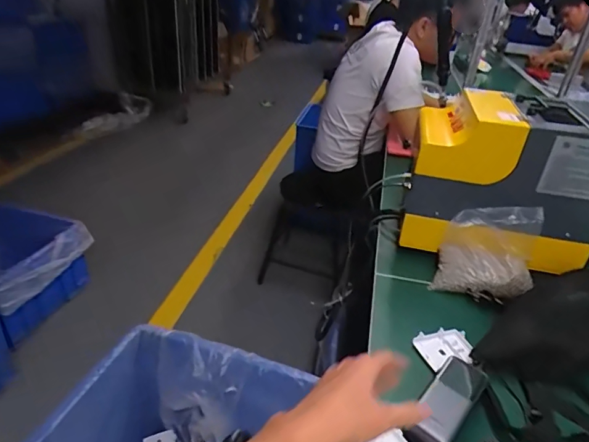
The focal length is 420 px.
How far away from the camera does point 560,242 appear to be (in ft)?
2.37

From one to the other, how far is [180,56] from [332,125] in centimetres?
156.4

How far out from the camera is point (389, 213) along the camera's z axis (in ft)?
2.86

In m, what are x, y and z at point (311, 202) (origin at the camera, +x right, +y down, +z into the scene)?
(0.063, -0.070, 1.600)

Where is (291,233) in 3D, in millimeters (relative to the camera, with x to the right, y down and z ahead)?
(-13, 51, 1708)

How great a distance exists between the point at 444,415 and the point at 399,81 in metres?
0.89

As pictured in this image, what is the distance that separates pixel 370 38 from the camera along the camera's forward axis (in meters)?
1.23

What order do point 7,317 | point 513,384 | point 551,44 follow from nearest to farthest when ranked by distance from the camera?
point 513,384 → point 7,317 → point 551,44

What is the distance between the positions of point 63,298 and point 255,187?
3.950 feet

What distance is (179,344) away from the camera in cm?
80.8

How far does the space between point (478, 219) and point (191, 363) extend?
593 millimetres

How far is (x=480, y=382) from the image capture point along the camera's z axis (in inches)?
20.59

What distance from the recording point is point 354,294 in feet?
3.96

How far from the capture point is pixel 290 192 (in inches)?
63.64

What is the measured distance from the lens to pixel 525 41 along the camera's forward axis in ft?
8.01

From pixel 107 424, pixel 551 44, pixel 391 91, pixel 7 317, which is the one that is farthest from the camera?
pixel 551 44

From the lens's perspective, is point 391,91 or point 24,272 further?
point 24,272

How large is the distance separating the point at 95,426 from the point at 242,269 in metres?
1.00

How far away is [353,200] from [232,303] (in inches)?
26.79

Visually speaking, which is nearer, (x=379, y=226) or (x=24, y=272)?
(x=379, y=226)

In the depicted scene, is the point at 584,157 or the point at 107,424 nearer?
the point at 584,157

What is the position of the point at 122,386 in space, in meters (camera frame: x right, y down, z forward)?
(-0.333, 0.319, 0.814)

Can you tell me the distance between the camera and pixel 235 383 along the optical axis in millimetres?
765
